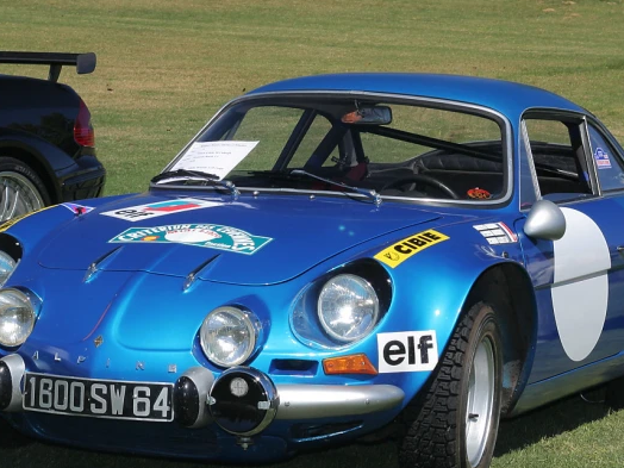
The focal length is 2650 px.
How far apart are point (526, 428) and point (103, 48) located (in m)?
47.3

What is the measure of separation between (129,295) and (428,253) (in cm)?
99

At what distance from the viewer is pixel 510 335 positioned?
30.8 feet

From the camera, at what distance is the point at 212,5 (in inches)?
3023

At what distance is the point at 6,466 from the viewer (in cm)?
947

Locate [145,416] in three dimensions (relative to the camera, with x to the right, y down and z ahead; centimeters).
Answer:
(-50, 54, 793)

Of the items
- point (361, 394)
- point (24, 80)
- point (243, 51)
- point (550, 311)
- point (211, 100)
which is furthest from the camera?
point (243, 51)

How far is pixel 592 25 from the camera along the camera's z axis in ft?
237

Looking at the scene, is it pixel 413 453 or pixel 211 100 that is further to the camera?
pixel 211 100

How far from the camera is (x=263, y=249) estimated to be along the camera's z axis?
8693mm

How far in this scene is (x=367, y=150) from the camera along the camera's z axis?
36.2ft

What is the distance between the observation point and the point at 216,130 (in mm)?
11330

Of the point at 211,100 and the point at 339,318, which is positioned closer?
the point at 339,318

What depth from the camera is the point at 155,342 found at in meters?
8.12

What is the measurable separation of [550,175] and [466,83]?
1.92ft

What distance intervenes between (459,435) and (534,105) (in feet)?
9.40

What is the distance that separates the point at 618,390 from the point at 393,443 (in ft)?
5.91

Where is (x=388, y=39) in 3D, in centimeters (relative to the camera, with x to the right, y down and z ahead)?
(185, -469, 6414)

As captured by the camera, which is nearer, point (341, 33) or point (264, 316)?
point (264, 316)

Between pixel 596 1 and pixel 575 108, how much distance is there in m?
68.8

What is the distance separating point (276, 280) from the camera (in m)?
8.34

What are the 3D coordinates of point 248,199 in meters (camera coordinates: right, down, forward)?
(-0.24, -0.13, 10.16)

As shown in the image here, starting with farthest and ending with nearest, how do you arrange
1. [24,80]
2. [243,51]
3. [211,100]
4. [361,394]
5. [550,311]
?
[243,51] → [211,100] → [24,80] → [550,311] → [361,394]
